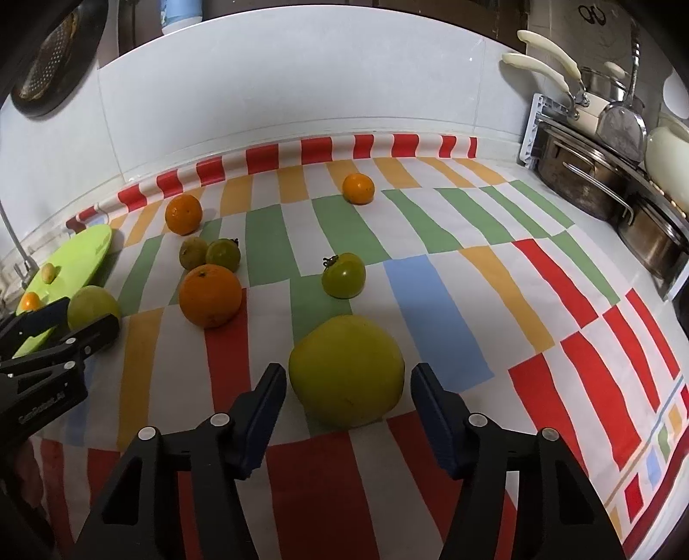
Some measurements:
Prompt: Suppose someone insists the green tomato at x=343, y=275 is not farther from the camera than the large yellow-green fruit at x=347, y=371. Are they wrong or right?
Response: wrong

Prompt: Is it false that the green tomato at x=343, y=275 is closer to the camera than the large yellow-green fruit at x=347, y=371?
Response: yes

